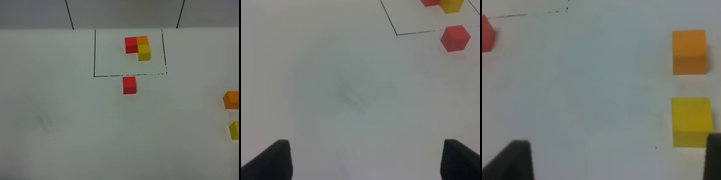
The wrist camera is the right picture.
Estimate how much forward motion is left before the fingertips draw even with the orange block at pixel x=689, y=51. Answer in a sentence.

Along the gripper's pointing direction, the orange block at pixel x=689, y=51 lies ahead of the fingertips by 28.1 cm.

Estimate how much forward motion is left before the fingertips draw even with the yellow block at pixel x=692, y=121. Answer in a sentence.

Along the gripper's pointing direction, the yellow block at pixel x=692, y=121 lies ahead of the fingertips by 20.2 cm.

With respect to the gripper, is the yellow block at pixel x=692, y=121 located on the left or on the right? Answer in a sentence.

Compared with the jaws, the yellow block at pixel x=692, y=121 is off to the right.

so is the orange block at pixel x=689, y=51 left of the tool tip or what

No

